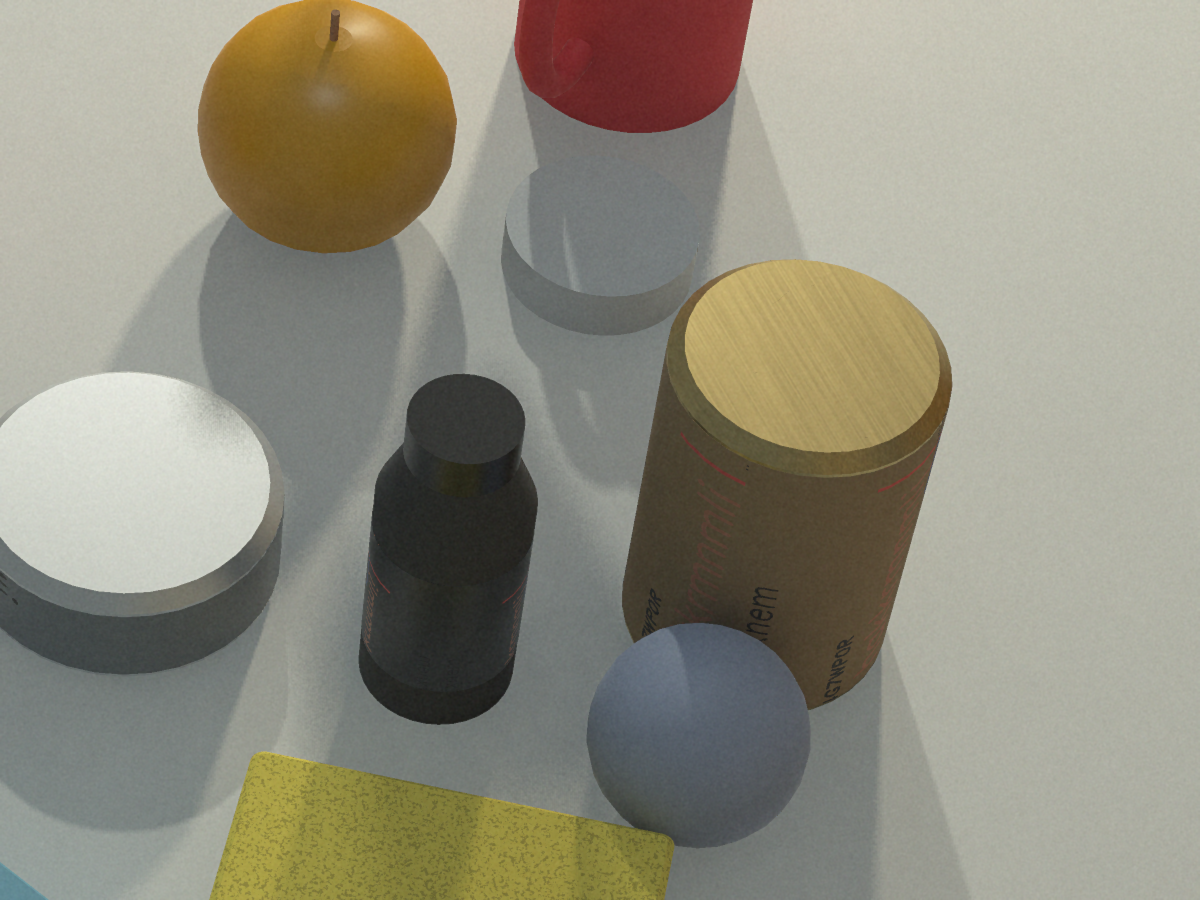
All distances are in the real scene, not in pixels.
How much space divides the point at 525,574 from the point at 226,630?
86mm

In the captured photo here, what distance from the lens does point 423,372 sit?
41.08 inches

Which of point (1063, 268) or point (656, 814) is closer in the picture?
point (656, 814)

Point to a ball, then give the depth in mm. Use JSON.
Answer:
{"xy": [699, 734], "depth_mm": 904}

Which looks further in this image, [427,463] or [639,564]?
[639,564]

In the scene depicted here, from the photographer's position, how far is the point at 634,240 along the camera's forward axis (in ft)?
3.488

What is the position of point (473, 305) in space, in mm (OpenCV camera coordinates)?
(-38, -43, 1063)

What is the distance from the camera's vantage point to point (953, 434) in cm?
105.0

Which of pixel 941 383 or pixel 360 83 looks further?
pixel 360 83

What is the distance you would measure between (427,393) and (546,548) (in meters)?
0.115

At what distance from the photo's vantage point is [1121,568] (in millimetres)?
1024

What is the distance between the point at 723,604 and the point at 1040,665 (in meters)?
0.110

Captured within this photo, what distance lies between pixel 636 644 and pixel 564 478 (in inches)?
4.14

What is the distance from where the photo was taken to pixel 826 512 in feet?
2.971

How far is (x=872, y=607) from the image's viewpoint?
951 millimetres

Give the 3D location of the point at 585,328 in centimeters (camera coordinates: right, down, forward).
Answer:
(-0.4, -3.6, 105.8)

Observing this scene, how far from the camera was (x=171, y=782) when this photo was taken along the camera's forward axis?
0.940m

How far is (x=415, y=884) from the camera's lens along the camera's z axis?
89.8 centimetres
